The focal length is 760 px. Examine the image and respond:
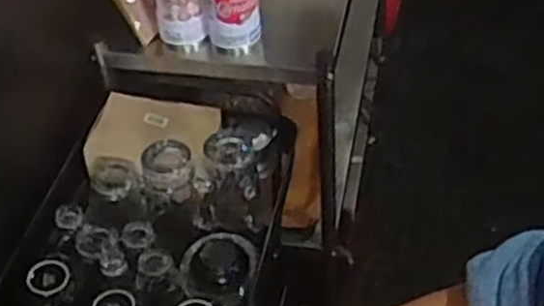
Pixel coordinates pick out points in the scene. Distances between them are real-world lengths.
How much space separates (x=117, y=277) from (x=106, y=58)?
13.05 inches

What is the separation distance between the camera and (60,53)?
3.365ft

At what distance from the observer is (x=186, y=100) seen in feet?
3.50

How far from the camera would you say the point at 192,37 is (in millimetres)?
1066

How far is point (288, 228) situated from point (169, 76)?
36.8cm

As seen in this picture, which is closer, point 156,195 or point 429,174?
point 156,195

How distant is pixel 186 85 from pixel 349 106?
0.90 meters

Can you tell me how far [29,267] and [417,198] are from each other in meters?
1.31

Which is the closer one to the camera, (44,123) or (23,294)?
(23,294)

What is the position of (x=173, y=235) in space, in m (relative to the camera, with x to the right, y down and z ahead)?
(-0.130, 0.109, 1.003)

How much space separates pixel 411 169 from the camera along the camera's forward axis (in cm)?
200.7

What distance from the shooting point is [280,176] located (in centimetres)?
108.4

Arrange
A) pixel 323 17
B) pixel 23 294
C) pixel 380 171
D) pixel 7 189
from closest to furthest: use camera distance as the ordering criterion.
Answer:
pixel 23 294 → pixel 7 189 → pixel 323 17 → pixel 380 171

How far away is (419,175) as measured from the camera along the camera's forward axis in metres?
2.02

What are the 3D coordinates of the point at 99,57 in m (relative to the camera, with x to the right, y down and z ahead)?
(-0.243, -0.134, 1.073)

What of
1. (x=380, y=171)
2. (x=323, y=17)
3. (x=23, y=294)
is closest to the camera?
(x=23, y=294)

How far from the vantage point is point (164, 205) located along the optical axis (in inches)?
39.28

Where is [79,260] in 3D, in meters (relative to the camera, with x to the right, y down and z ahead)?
(-0.230, 0.127, 0.907)

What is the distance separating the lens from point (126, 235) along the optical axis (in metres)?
0.93

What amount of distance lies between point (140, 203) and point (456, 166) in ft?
4.12

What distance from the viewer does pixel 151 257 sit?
92.5 centimetres

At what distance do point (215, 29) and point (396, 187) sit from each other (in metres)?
1.05

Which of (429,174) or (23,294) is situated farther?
(429,174)
